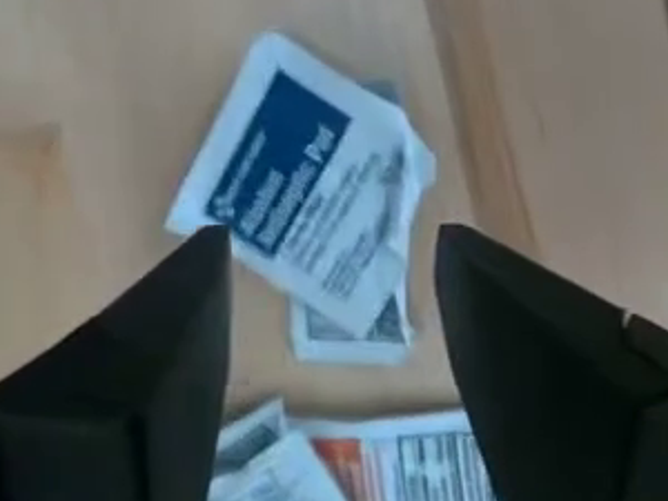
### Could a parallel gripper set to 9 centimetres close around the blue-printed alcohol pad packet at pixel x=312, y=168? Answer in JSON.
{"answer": true}

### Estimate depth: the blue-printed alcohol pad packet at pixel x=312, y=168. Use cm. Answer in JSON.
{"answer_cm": 16.9}

